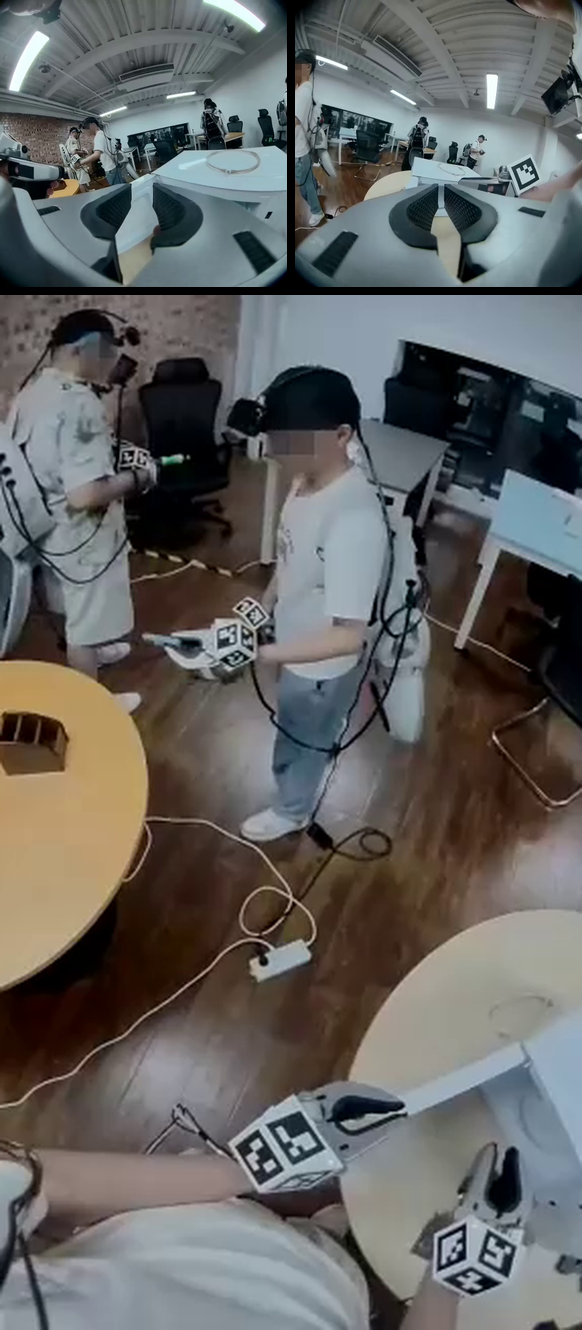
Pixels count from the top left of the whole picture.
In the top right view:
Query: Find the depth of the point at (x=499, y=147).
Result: 250.1 cm.
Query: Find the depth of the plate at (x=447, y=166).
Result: 53.9 cm.
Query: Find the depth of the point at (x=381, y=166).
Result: 223.4 cm.
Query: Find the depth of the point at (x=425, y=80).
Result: 253.3 cm.
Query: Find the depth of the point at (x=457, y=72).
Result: 172.0 cm.
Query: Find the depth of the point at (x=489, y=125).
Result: 270.4 cm.
